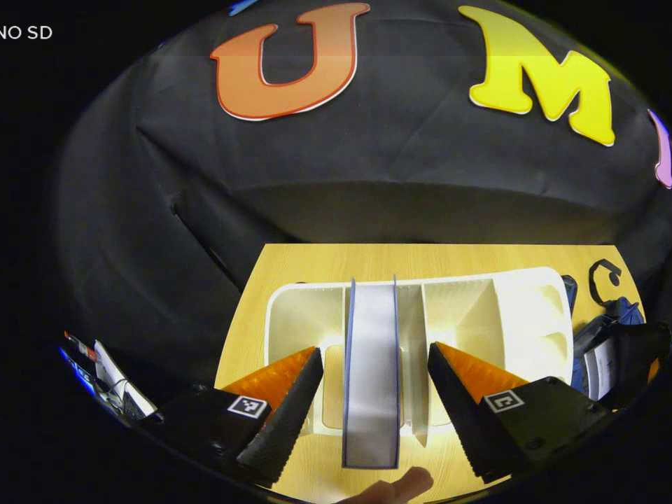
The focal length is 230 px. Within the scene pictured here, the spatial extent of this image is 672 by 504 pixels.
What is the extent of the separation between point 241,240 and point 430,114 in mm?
553

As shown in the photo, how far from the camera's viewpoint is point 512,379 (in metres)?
0.066

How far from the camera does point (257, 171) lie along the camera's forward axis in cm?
38.9

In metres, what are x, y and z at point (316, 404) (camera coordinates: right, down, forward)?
(-0.045, 0.277, 0.282)

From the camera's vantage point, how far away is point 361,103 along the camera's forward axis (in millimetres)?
265

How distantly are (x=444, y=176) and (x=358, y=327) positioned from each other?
1.035 feet

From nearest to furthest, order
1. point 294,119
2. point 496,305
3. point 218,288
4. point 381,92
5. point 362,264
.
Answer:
point 496,305 < point 381,92 < point 294,119 < point 362,264 < point 218,288

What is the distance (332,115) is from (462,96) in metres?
0.201

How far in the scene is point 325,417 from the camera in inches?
10.48

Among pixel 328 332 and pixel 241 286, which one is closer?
pixel 328 332

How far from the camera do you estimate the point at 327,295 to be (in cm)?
23.4

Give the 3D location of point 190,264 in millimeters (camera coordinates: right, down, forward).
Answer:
(-474, 40, 612)

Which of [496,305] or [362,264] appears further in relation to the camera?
[362,264]

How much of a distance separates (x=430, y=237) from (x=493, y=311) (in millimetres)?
270

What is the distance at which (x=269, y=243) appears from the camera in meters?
0.562

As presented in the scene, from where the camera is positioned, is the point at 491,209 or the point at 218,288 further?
the point at 218,288

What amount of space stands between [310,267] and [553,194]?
54.5 cm

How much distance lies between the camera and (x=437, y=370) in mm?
116

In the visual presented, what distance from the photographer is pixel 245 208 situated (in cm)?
47.8

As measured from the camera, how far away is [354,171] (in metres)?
0.354

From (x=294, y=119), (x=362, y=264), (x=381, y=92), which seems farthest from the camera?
(x=362, y=264)

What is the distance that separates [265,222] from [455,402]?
505 millimetres

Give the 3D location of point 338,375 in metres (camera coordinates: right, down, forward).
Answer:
(-0.005, 0.225, 0.312)
